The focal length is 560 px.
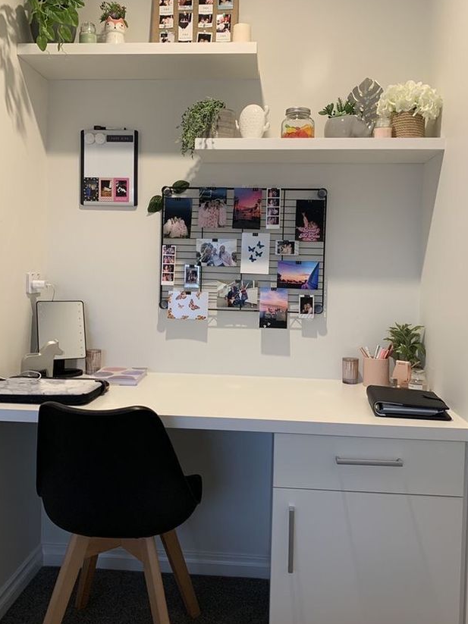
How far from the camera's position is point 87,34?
207 centimetres

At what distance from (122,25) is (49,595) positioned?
7.22 feet

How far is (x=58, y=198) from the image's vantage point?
91.8 inches

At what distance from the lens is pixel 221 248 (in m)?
2.28

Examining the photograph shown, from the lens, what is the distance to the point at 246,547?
237cm

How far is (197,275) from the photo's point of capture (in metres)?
2.29

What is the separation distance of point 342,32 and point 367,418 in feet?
4.96

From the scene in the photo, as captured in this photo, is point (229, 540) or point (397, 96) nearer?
point (397, 96)

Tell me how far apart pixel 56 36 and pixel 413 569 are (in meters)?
2.17

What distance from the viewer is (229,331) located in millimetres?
2314

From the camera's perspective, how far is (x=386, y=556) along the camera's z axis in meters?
1.71

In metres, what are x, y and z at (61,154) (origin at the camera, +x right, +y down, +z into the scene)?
(-0.72, -0.66, 2.31)

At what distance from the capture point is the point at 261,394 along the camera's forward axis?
6.65 feet

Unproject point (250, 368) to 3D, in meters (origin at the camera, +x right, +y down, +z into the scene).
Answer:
(0.07, 0.23, 2.32)

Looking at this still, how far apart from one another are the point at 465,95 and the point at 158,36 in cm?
118

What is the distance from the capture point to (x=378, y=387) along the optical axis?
1961 mm

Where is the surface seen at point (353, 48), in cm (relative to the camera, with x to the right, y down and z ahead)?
(48, -105, 219)

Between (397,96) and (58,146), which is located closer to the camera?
(397,96)

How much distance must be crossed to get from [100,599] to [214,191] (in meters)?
1.64

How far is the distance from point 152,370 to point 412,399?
1.07 metres
